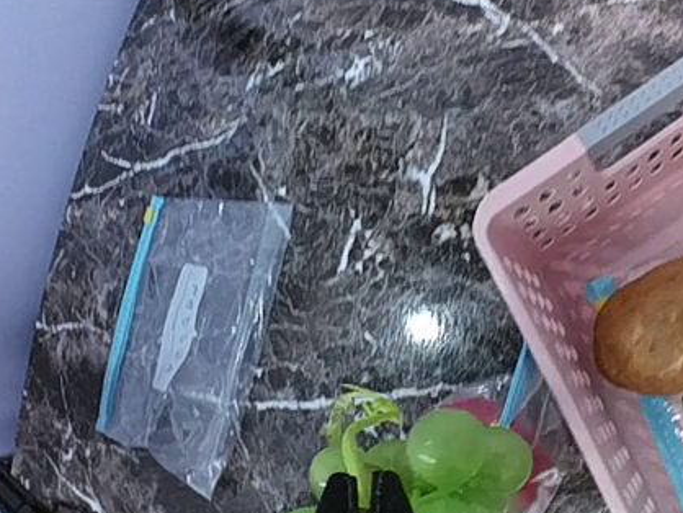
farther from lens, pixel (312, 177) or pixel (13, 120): pixel (13, 120)
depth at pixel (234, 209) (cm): 46
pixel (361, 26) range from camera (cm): 44
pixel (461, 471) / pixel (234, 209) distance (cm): 38
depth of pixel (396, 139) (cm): 39
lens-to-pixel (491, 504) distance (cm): 11
